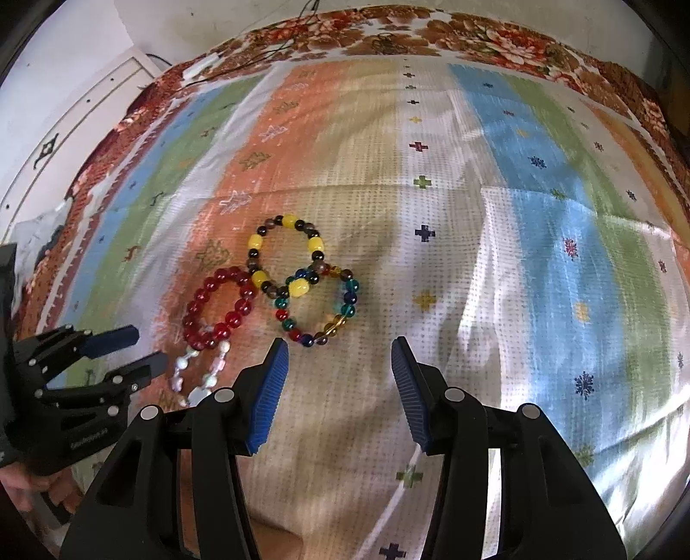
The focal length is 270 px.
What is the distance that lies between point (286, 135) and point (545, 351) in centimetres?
35.5

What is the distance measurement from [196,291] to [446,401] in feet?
0.69

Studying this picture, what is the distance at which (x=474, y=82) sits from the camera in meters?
0.32

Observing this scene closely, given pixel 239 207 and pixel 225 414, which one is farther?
pixel 239 207

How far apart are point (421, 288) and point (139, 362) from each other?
0.20 metres

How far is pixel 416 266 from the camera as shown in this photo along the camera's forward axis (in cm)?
18.8

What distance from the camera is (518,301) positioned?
16.3cm

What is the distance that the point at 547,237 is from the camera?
6.94 inches

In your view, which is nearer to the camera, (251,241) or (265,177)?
(251,241)

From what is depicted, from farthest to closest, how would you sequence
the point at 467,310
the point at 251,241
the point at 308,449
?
1. the point at 251,241
2. the point at 467,310
3. the point at 308,449

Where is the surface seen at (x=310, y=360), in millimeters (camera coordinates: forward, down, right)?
(172, 53, -22)

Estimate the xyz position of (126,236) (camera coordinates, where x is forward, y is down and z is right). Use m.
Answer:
(0.270, -0.063, -0.300)

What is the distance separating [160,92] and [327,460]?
1.09 metres

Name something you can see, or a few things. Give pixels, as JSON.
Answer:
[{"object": "multicoloured bracelet", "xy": [319, 306]}]

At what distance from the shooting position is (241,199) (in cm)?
25.5

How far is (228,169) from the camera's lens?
287mm

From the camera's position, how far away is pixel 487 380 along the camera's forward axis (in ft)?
0.47

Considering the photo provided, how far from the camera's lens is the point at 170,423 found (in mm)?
64
